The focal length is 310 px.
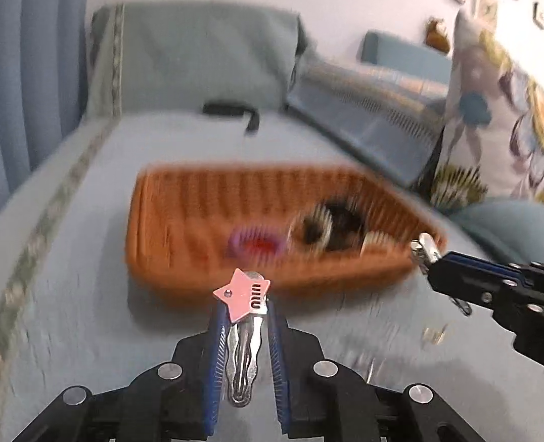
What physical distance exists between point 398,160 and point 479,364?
0.484 meters

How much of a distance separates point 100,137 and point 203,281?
0.685 metres

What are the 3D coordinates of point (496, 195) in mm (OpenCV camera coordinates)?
(416, -50, 464)

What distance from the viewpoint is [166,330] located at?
0.224 m

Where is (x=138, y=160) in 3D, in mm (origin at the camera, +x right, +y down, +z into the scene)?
(-250, -116, 541)

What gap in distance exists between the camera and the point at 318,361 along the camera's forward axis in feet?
0.275

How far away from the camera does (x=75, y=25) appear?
761 millimetres

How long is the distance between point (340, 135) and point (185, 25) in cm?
69.9

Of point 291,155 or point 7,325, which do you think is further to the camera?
point 291,155

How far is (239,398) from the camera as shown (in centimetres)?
10.7

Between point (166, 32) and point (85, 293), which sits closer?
point (85, 293)

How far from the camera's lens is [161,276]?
0.607ft

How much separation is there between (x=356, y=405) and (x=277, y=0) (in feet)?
4.774

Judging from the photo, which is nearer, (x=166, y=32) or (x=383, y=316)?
(x=383, y=316)

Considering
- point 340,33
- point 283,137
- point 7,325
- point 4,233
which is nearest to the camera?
point 7,325

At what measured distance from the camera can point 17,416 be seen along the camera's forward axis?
0.127 metres

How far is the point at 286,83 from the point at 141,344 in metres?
1.114

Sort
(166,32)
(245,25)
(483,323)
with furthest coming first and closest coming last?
(245,25)
(166,32)
(483,323)

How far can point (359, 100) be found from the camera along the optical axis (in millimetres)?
771

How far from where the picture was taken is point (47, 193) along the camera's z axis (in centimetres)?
40.3

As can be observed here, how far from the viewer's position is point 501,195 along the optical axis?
46.3 centimetres

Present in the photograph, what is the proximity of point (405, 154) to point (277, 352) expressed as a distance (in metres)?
0.615

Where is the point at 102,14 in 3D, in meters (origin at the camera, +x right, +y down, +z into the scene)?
(-0.616, -0.792, 0.848)
